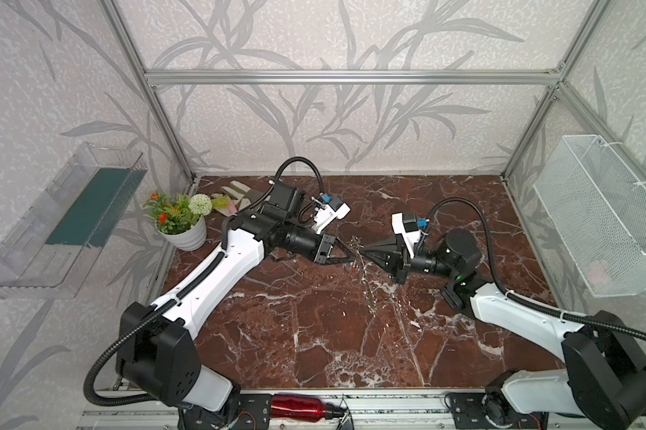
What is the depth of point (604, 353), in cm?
48.7
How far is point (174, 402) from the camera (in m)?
0.445
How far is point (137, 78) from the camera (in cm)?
94.4
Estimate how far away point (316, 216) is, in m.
0.702
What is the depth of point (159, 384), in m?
0.435
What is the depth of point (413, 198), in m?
1.177
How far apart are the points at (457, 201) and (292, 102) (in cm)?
63.6
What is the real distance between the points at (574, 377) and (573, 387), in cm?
2.1
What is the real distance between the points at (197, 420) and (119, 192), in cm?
52.4
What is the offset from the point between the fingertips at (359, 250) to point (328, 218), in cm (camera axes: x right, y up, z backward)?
-6.7, 6.8, 1.0
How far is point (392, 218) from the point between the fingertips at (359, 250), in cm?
10.8
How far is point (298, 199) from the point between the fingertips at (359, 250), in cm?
17.2
